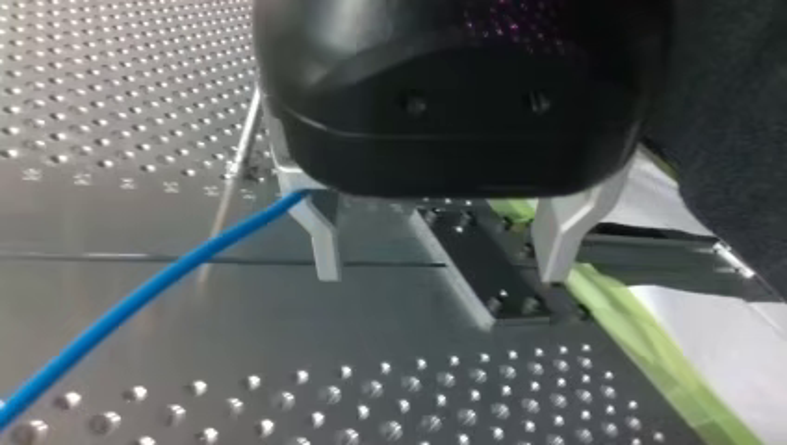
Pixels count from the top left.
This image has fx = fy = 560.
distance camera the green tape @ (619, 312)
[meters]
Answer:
~0.368 m
